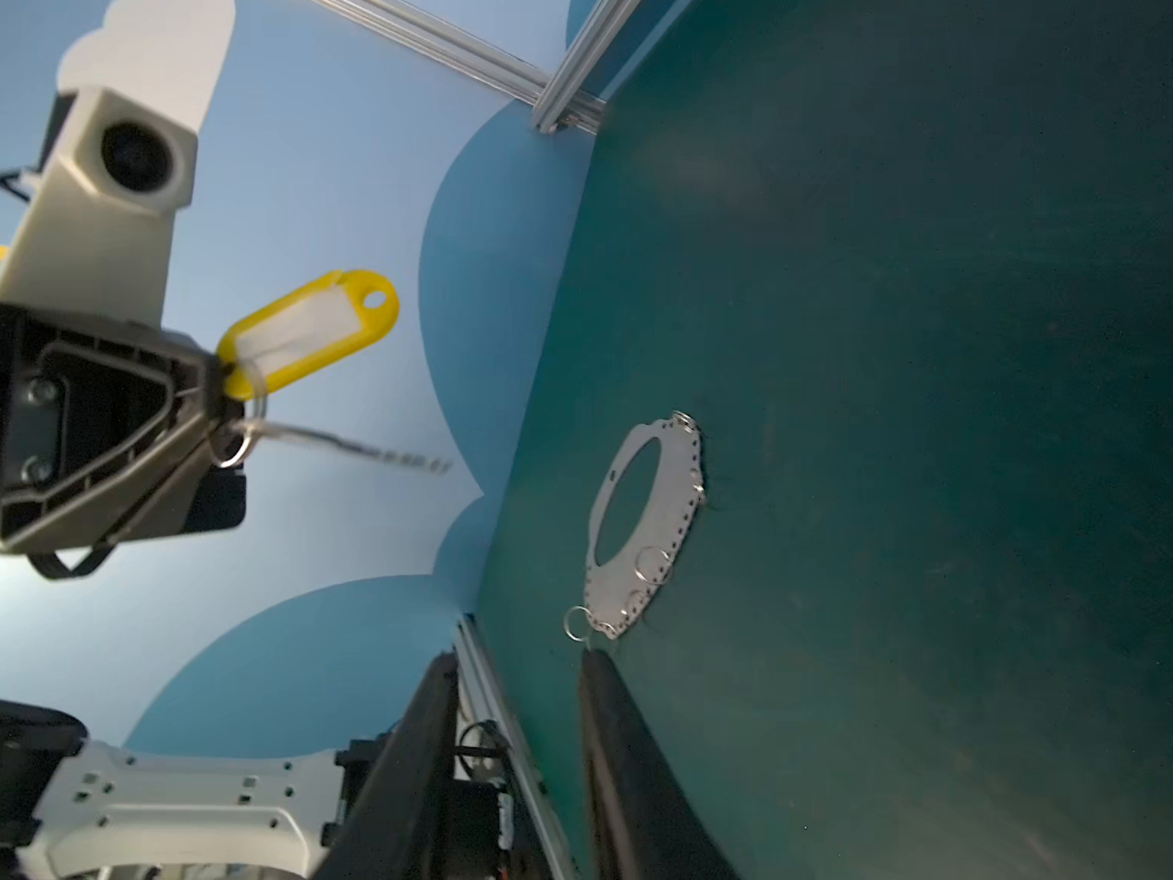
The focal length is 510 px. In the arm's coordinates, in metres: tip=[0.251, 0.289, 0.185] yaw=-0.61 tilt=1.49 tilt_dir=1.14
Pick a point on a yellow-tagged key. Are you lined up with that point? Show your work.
Yellow-tagged key: pixel (333, 315)
Where the gripper would land, going straight down: (1094, 796)
Offset right in the picture ≈ 0.019 m, ignoring height (the point only appears left of the landing spot because of the viewpoint)
Offset up in the picture ≈ 0.056 m
Picture right, in the arm's axes = (cos(yaw), sin(yaw)) = (cos(-0.61), sin(-0.61)) = (0.820, -0.573)
Picture up, in the arm's axes = (-sin(yaw), cos(yaw)) = (0.573, 0.820)
Move = offset right × picture right + offset up × picture up = 0.019 × (0.820, -0.573) + 0.056 × (0.573, 0.820) = (0.048, 0.035) m
New position = tip + move = (0.251, 0.289) + (0.048, 0.035) = (0.299, 0.324) m
Distance to move = √(0.048² + 0.035²) = 0.059 m
Lined up (within 0.02 m)? 0.059 ≥ 0.02, so no
